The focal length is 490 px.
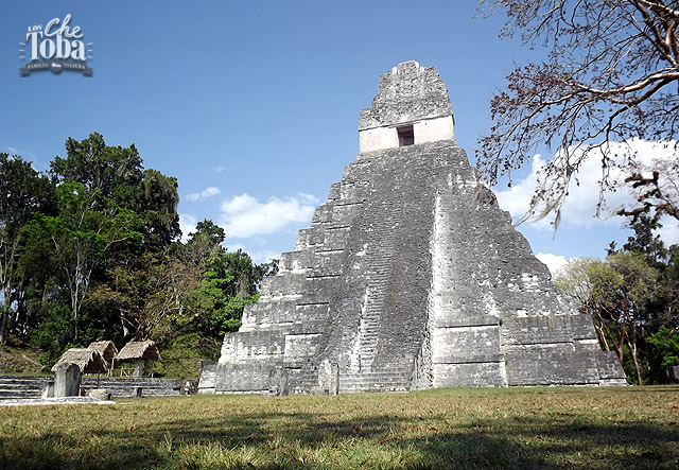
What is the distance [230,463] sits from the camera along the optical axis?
2.41 meters

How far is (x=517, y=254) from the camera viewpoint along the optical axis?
15500 millimetres

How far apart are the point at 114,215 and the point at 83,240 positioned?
11.3 ft

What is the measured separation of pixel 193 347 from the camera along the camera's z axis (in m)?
26.6

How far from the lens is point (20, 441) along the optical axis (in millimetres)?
3018

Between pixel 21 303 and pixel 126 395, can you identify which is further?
pixel 21 303

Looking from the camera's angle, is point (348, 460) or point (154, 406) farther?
point (154, 406)

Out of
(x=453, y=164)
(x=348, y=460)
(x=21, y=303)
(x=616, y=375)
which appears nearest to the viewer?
(x=348, y=460)

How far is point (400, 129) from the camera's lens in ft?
70.2

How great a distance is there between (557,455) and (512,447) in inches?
12.6

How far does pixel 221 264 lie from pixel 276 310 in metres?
16.8

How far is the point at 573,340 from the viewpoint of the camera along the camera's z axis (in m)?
13.4

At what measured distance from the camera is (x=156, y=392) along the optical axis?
642 inches

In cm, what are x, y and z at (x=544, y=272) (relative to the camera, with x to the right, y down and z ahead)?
(621, 112, 1476)

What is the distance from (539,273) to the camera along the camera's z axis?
582 inches

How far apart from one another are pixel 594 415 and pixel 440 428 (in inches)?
75.3

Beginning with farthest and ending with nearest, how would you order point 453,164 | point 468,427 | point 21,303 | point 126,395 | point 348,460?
1. point 21,303
2. point 453,164
3. point 126,395
4. point 468,427
5. point 348,460

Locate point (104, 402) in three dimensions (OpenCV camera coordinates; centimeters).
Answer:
(-427, 304, 887)

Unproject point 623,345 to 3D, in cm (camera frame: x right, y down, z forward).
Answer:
(1570, 611, 2702)

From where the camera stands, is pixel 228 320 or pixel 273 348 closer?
pixel 273 348

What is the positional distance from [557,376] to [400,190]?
853cm

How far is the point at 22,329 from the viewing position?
28.2 metres

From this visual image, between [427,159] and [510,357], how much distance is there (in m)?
8.92
